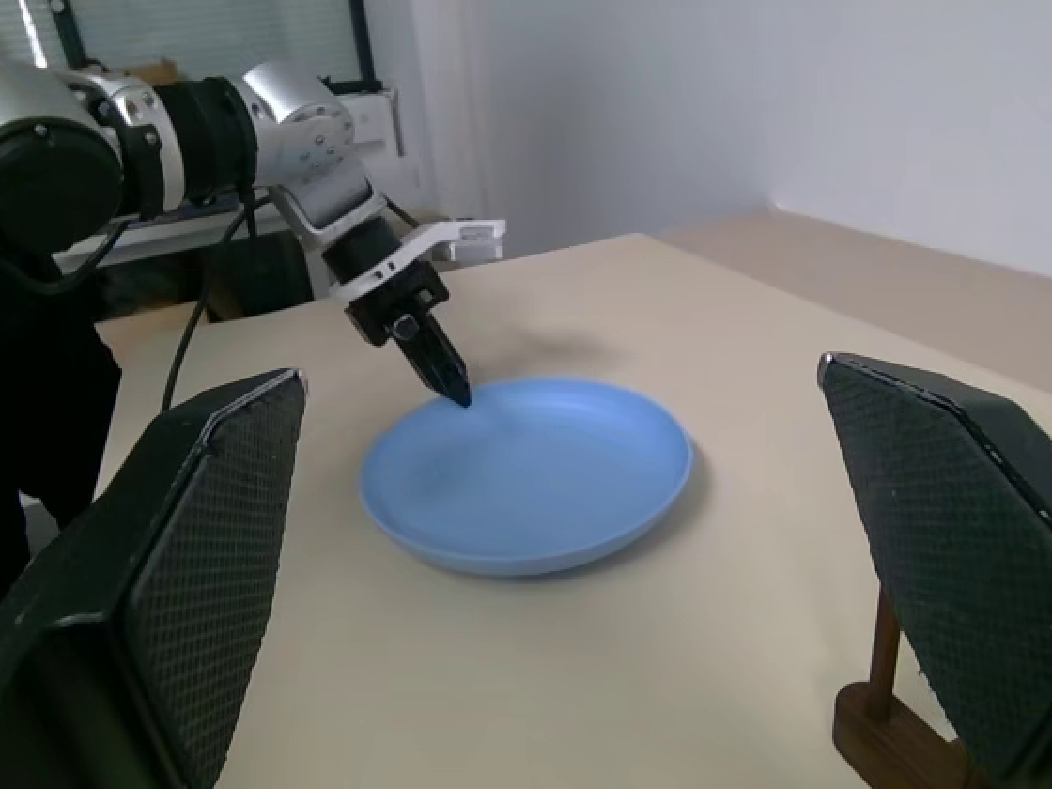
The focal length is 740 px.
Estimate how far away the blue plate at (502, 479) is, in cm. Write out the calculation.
Real size ≈ 18.2 cm
Opposite edges: (362, 494), (689, 461)
Size in the image = √((689 − 362)² + (494 − 461)²) = 329 px
Distance from the camera = focal length × real size / size in the image = 740 × 18.2 / 329 = 40.9 cm
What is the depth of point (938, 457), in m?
0.075
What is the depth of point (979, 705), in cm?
7.0
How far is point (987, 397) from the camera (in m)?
0.075
